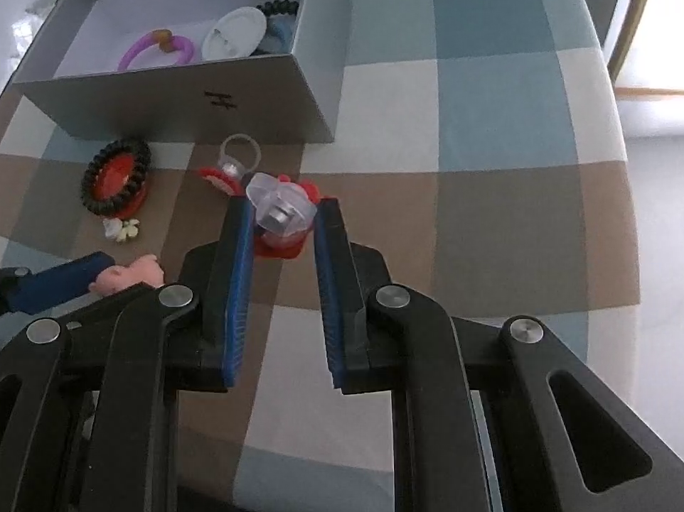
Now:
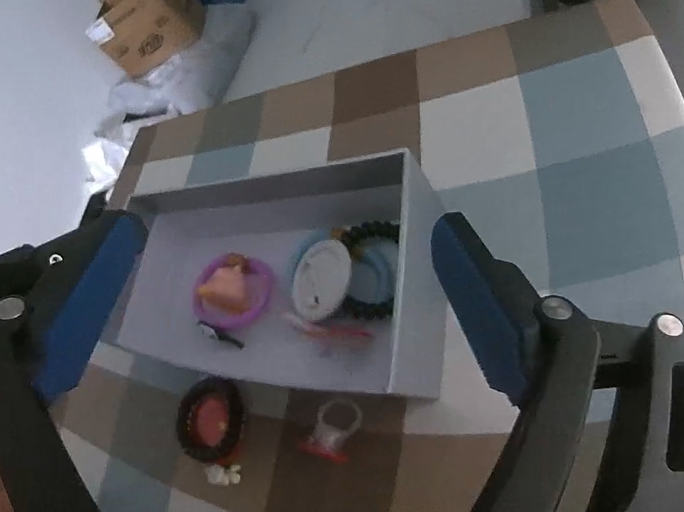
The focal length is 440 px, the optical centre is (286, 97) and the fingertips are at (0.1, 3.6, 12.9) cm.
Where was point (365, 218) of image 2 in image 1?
out of view
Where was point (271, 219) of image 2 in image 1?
[195, 3]
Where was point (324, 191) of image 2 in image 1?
out of view
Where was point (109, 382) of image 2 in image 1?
[21, 166]
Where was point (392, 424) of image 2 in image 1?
[290, 166]
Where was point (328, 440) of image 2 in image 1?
[229, 169]
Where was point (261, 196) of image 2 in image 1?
out of view
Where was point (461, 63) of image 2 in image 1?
out of view
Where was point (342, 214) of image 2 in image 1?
out of view
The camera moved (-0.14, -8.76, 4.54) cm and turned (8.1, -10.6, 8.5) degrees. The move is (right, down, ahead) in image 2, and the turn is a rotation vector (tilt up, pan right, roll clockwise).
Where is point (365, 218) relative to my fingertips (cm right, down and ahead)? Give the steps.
Same point in image 1: out of view, so can't triangulate
Estimated depth ≈ 21.9 cm
Right of the camera ≈ 4.1 cm
Down from the camera ≈ 6.3 cm
Offset = (right, down, depth) - fingertips = (4.1, 6.3, 21.9) - (0.1, 3.6, 12.9) = (4.0, 2.7, 9.0) cm
Between the fingers? no
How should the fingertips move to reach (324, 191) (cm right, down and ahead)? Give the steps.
Same point in image 1: out of view, so can't triangulate
Estimated depth ≈ 20.8 cm
Right of the camera = (x - centre x) * depth / focal length = (324 - 286) * 20.8 / 440 = 1.8 cm
Down from the camera = (y - centre y) * depth / focal length = (191 - 97) * 20.8 / 440 = 4.4 cm
Offset = (right, down, depth) - fingertips = (1.8, 4.4, 20.8) - (0.1, 3.6, 12.9) = (1.7, 0.8, 7.9) cm
Between the fingers? no
